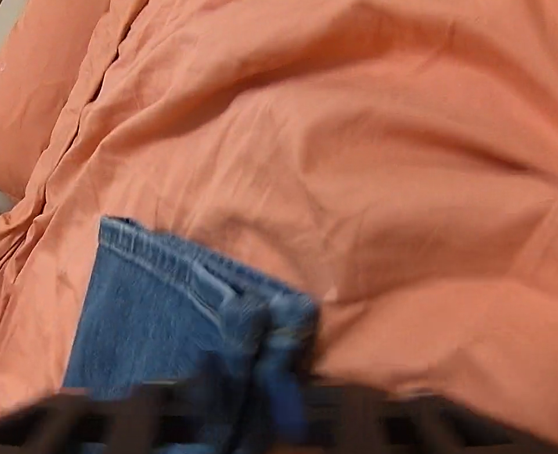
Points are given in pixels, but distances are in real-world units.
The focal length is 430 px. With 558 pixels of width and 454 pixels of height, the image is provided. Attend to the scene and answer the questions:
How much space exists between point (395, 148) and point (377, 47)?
4.6cm

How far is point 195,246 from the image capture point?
0.166 metres

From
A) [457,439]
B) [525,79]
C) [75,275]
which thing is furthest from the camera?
[75,275]

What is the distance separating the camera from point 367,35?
5.57 inches

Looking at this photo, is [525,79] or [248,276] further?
[248,276]

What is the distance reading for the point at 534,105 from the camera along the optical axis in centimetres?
11.0

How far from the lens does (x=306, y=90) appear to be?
0.145 m

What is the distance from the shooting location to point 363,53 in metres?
0.147

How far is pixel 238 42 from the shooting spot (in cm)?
19.0

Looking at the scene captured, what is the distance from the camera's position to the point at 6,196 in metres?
0.959

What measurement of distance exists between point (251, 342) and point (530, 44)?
0.122 m

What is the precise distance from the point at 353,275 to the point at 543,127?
0.072 metres

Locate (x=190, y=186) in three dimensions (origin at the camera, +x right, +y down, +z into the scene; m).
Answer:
(-0.046, -0.021, 0.225)

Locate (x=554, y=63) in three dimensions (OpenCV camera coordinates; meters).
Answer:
(0.084, -0.051, 0.106)

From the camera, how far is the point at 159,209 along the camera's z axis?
0.250 meters

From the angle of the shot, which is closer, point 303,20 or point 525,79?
point 525,79

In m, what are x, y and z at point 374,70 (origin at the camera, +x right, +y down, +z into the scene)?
(0.034, -0.056, 0.145)

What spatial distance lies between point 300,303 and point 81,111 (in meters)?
0.708

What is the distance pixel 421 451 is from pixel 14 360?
612mm

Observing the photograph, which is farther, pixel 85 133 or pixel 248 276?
pixel 85 133

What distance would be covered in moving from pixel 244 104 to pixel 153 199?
0.105m

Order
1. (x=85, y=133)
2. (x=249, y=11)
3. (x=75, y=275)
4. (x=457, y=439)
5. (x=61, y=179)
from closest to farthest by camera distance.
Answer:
(x=457, y=439) < (x=249, y=11) < (x=75, y=275) < (x=85, y=133) < (x=61, y=179)

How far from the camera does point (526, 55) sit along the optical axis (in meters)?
0.108
